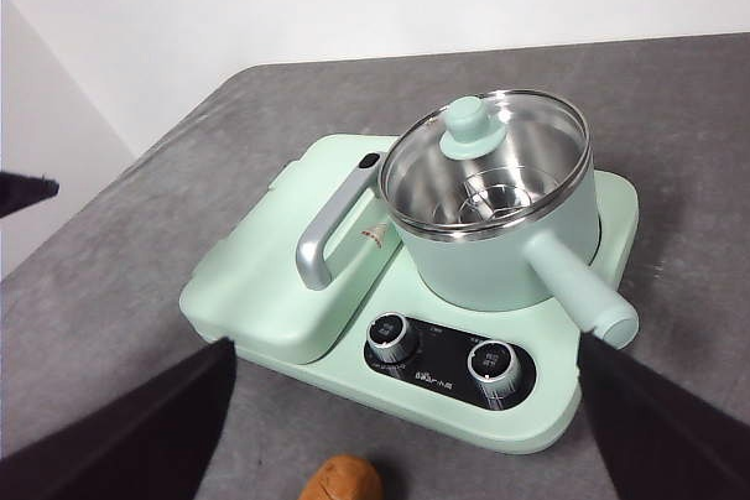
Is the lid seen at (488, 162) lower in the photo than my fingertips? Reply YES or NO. NO.
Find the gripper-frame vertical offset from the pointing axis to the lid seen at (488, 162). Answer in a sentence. Move 37 millimeters down.
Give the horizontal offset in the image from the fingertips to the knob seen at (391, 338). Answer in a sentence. It comes to 11 millimeters left.
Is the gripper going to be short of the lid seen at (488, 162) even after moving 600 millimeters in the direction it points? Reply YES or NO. NO
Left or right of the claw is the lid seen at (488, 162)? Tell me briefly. Right, no doubt.
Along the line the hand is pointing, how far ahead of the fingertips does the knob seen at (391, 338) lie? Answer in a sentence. The knob seen at (391, 338) is 245 millimeters ahead.
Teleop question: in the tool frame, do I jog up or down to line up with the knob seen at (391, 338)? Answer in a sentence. It's down in the gripper's frame.
